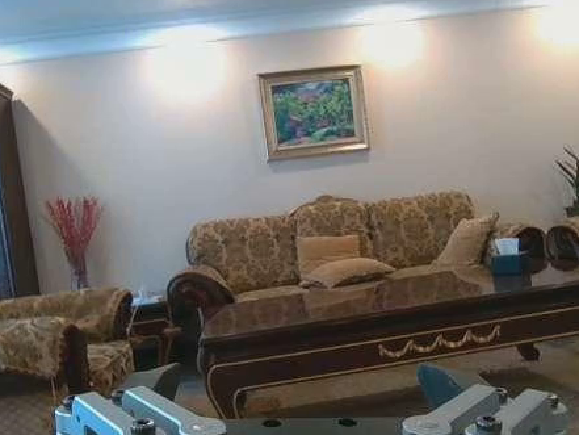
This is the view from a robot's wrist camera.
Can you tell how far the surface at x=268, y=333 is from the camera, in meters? Approximately 1.734 meters.
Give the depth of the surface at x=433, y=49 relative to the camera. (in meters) The surface at x=433, y=49 sits about 4.155 meters away.
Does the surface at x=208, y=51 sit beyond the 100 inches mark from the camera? Yes
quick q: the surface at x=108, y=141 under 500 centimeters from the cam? Yes
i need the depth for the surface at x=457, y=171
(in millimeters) Approximately 4124 millimeters.
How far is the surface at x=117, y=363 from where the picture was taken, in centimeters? Somewhere near 193.1 centimeters.
